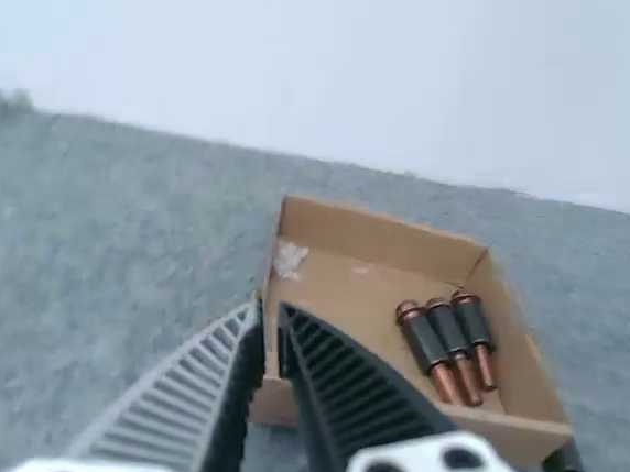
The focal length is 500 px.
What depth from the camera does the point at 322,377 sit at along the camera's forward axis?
0.328ft

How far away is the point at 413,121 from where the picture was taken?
509mm

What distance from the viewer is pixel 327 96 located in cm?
48.1

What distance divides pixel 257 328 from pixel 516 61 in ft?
1.444

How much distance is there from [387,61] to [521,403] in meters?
0.310

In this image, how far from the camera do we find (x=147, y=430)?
0.270 feet

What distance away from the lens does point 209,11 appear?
1.351 ft

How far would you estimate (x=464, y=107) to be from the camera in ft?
1.636

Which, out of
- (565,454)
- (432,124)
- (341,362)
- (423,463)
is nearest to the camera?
(423,463)

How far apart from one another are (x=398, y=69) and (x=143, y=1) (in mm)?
227

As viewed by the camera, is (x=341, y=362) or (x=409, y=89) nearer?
(x=341, y=362)

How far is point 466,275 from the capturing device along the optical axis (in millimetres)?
377

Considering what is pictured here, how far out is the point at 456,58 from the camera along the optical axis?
457mm

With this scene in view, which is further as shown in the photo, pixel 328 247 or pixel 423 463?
pixel 328 247

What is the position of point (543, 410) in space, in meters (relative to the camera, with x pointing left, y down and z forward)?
(-0.120, 0.092, 0.266)

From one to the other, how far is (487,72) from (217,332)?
439 mm

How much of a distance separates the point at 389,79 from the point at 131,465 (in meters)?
0.447

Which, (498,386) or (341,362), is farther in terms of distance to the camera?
(498,386)

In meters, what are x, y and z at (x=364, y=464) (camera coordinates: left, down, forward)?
(-0.007, 0.032, 0.071)

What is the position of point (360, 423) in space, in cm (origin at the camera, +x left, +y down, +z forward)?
(-0.8, 3.2, 8.6)

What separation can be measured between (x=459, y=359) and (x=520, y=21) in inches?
11.97

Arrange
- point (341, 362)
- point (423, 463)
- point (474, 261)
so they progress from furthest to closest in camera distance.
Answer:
point (474, 261), point (341, 362), point (423, 463)

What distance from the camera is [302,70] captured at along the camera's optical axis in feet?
1.503
